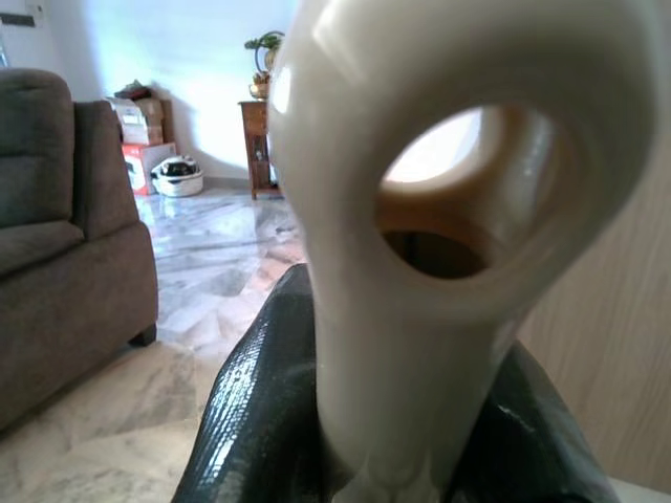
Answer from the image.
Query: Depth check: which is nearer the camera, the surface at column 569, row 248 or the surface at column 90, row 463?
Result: the surface at column 569, row 248
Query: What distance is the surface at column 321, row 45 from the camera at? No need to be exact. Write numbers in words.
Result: forty-six millimetres
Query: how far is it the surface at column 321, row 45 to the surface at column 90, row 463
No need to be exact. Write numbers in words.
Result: one thousand two hundred thirty-two millimetres
